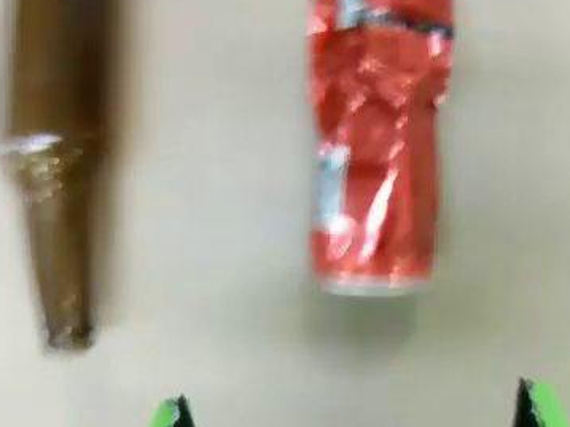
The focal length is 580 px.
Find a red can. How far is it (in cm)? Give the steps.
Position in the image: (378, 131)
Endpoints: (314, 120), (437, 120)
Span in pixels = 437 - 314 = 123 px
Actual span: about 4.8 cm
Depth = focal length * actual span / span in pixels = 580 * 4.8 / 123 = 22.6 cm
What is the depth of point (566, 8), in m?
0.25
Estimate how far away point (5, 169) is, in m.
0.27
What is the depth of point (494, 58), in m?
0.25
